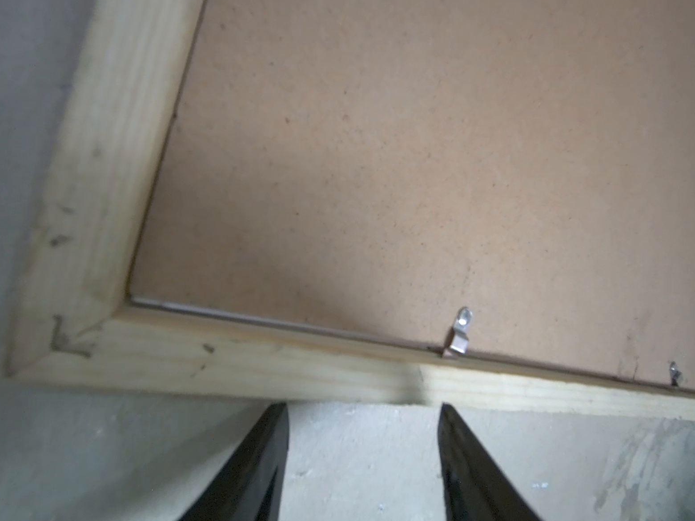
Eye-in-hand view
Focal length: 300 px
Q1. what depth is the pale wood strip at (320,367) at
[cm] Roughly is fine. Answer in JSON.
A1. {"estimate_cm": 9}

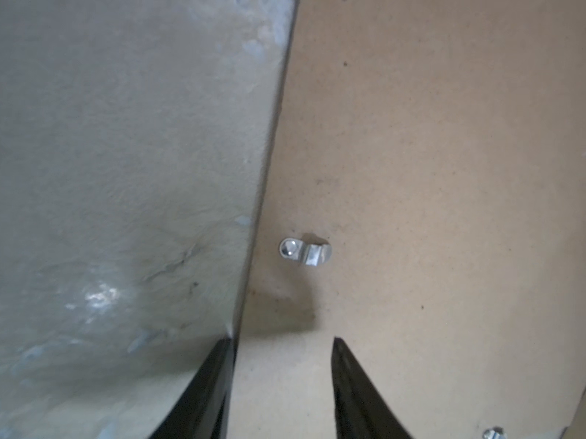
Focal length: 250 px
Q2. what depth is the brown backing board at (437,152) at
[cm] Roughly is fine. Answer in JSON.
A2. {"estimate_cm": 10}

